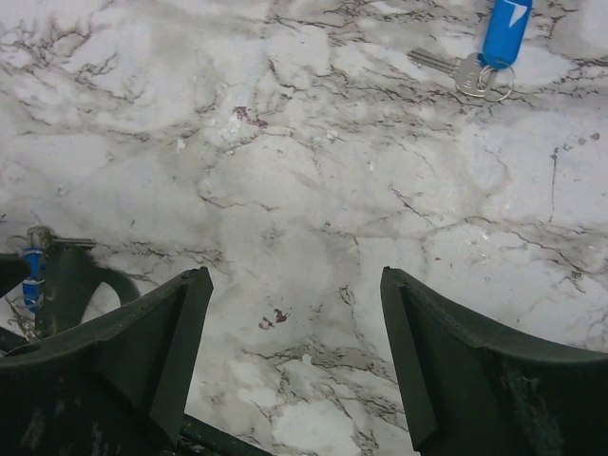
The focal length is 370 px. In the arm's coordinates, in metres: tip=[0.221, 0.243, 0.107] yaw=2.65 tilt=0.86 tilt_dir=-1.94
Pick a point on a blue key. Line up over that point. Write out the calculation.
Blue key: pixel (514, 19)
Where the gripper would land: (319, 258)
Gap right in the picture: about 0.116 m
Gap up in the picture: about 0.138 m
Picture right, in the arm's axes = (cos(yaw), sin(yaw)) = (cos(2.65), sin(2.65)) = (-0.882, 0.472)
Picture up, in the arm's axes = (-sin(yaw), cos(yaw)) = (-0.472, -0.882)
Move = gap right * picture right + gap up * picture up = 0.116 * (-0.882, 0.472) + 0.138 * (-0.472, -0.882) = (-0.167, -0.067) m
Goal = tip + move = (0.221, 0.243) + (-0.167, -0.067) = (0.054, 0.176) m
Length of the move = sqrt((-0.167)^2 + (-0.067)^2) = 0.180 m
Lined up already (within 0.02 m)? 0.180 >= 0.02, so no
